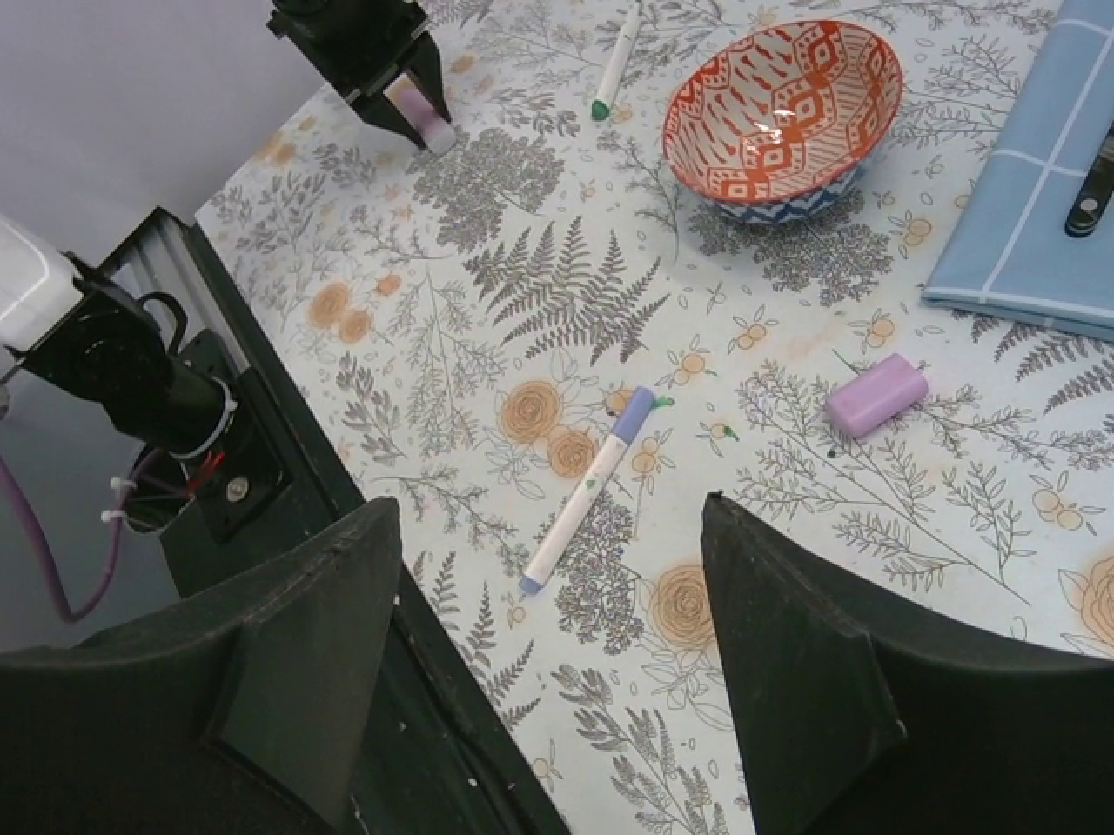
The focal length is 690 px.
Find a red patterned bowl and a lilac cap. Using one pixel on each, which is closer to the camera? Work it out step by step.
Red patterned bowl: pixel (784, 113), depth ~ 38.9 cm
Lilac cap: pixel (874, 394), depth ~ 30.3 cm
Compare the depths: 30.3 < 38.9
Answer: lilac cap
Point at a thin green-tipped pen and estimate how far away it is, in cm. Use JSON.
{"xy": [613, 60], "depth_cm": 47.7}
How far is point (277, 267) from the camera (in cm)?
57.1
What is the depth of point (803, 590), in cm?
9.2
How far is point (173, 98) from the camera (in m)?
0.63
